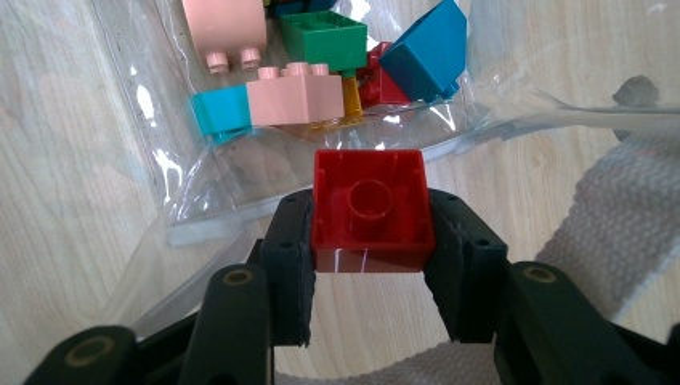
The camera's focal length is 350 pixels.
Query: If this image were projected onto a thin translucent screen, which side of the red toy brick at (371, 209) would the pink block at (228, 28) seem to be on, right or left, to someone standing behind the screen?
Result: right
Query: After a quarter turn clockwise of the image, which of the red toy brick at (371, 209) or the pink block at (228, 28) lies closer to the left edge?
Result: the red toy brick
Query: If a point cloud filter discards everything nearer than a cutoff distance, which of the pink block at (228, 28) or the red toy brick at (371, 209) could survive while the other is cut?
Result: the pink block
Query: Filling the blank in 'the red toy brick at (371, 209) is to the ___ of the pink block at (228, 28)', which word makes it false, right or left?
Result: left
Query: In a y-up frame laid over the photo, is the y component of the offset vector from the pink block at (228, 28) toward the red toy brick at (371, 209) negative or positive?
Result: negative
